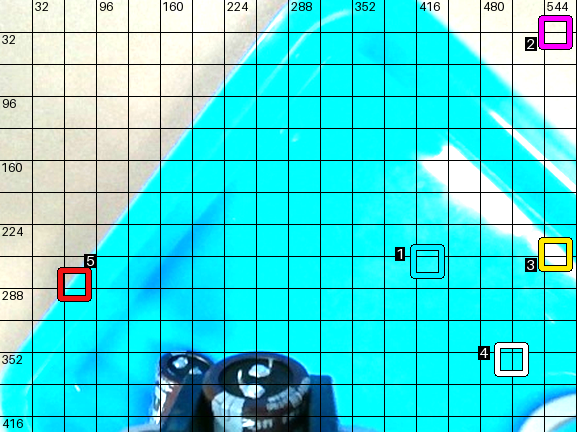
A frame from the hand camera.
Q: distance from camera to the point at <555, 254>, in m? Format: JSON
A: {"value_m": 0.230}
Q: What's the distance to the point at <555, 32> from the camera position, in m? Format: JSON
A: {"value_m": 0.212}
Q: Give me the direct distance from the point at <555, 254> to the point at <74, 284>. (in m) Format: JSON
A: {"value_m": 0.212}
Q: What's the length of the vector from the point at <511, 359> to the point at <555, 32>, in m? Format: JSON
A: {"value_m": 0.149}
